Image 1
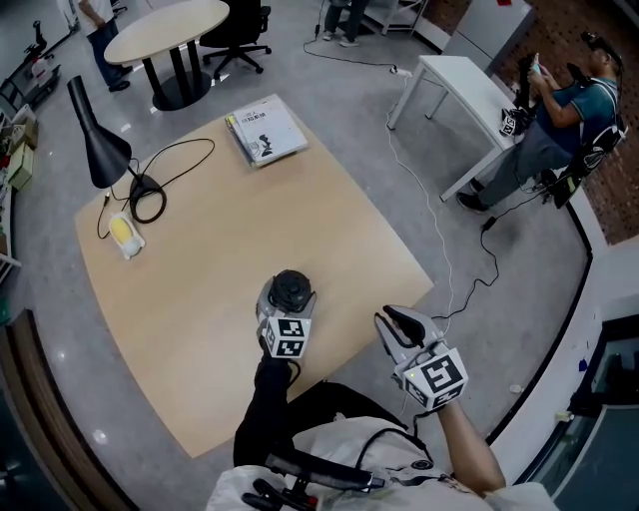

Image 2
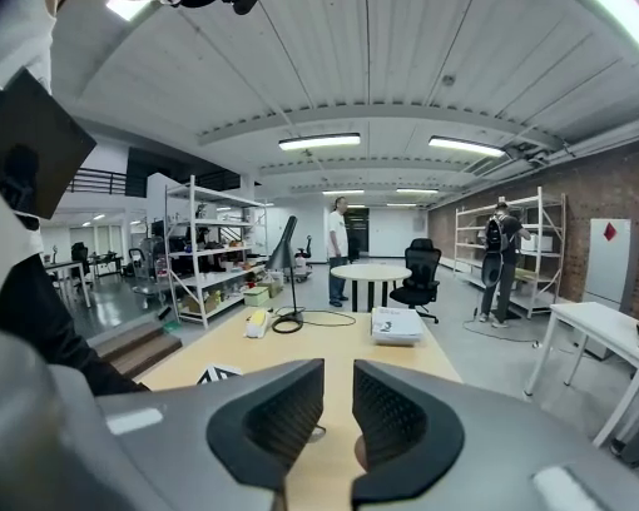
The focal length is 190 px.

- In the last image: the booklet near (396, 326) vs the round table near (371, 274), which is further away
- the round table
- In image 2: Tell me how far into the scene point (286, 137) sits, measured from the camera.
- 2.83 meters
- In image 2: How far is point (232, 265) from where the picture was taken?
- 3.14 meters
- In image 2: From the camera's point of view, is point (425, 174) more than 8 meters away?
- no
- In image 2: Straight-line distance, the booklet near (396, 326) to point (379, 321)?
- 0.08 meters
